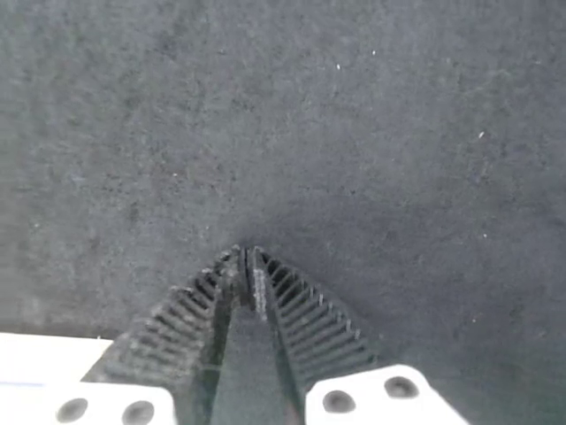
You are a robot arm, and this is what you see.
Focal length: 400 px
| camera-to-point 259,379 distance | 126 millimetres. |
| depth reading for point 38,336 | 126 millimetres. |
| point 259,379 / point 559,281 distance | 101 millimetres. |
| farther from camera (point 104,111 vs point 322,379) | Point 104,111. |
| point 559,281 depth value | 130 millimetres. |
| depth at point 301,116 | 121 millimetres. |
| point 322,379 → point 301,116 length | 74 millimetres. |
